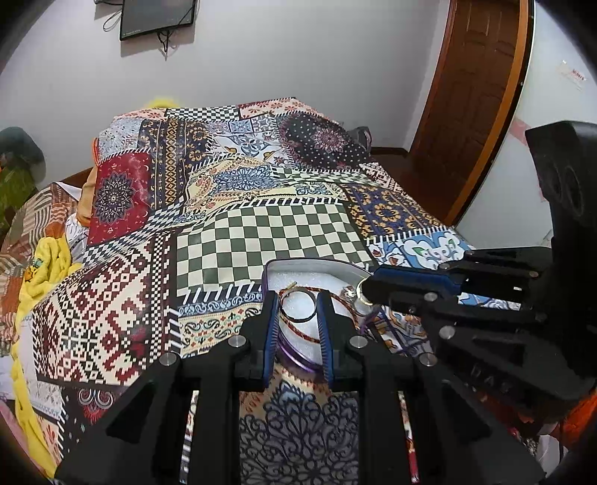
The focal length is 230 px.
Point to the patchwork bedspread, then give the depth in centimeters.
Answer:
(261, 231), 23.9 centimeters

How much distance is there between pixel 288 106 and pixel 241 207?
1.842ft

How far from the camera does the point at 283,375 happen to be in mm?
144

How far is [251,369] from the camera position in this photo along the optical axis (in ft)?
0.227

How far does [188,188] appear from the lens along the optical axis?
0.391 metres

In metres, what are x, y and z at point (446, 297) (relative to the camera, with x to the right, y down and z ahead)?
(0.075, 0.029, 0.097)

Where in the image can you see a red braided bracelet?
(298, 331)

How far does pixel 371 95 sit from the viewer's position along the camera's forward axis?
1.450 meters

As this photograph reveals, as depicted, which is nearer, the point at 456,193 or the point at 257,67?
the point at 257,67

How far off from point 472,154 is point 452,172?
0.253 m

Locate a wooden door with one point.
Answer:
(474,93)

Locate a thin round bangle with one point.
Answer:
[297, 306]

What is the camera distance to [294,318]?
0.515ft

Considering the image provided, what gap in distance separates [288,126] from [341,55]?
107.1 centimetres

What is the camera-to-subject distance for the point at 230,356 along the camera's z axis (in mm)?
71

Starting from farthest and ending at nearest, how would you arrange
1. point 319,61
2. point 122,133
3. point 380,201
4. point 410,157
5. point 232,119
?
1. point 410,157
2. point 319,61
3. point 232,119
4. point 122,133
5. point 380,201

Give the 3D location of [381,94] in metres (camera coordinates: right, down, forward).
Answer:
(0.655, -1.162, 1.475)

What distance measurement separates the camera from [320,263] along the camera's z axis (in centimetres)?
19.5

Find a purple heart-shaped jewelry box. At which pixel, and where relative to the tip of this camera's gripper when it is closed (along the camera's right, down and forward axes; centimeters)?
(298, 270), offset (0.0, -1.0, 5.9)

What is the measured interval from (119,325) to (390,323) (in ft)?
0.826

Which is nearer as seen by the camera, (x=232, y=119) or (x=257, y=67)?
(x=232, y=119)

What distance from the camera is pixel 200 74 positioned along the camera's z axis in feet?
3.046
